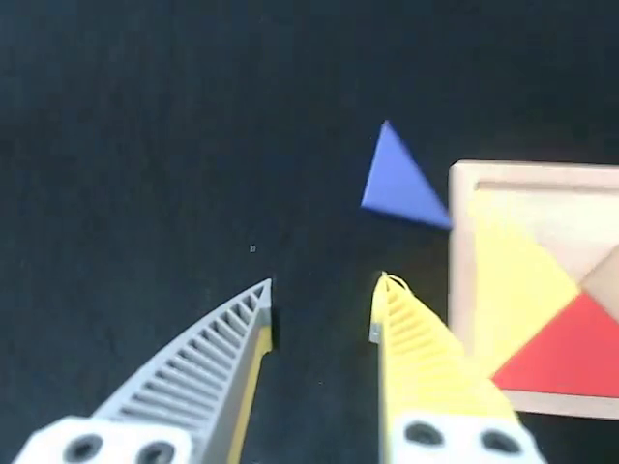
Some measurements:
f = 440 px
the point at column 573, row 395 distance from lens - 7.7 inches
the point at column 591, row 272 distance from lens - 8.0 inches
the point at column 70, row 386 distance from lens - 8.4 inches
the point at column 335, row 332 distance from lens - 8.3 inches
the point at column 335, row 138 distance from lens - 8.9 inches
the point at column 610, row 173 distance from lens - 8.3 inches
